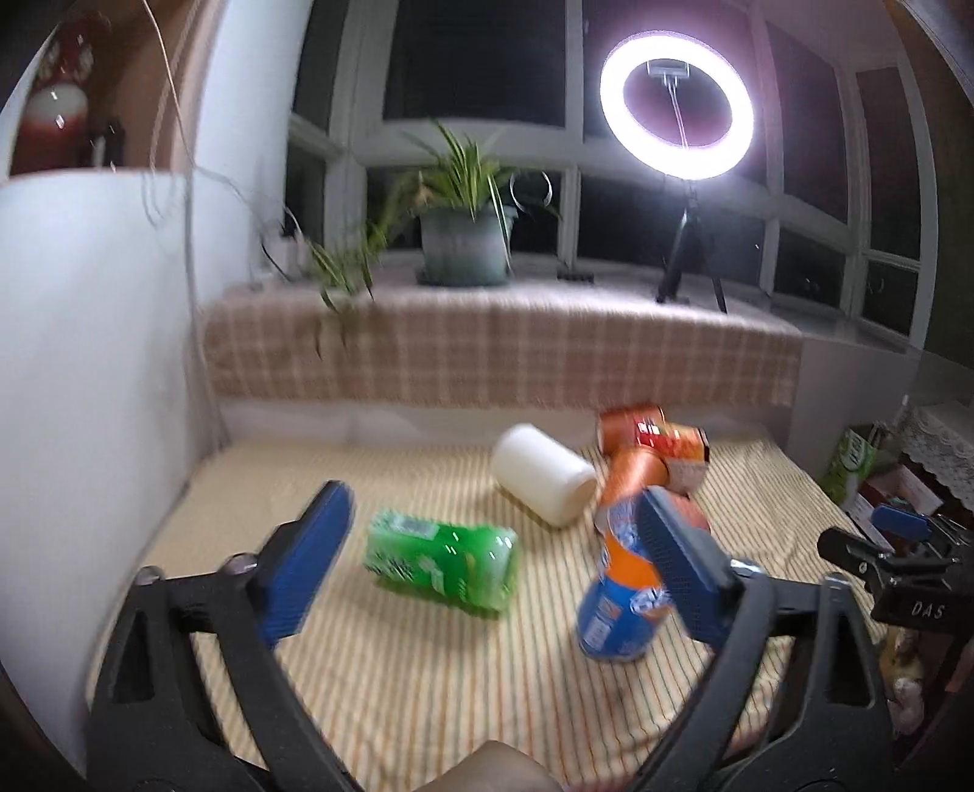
Compute the position of the potted plant relative to the camera in centimeters. Axis convention: x right, y down, z forward.
-2.9, -20.5, 49.0
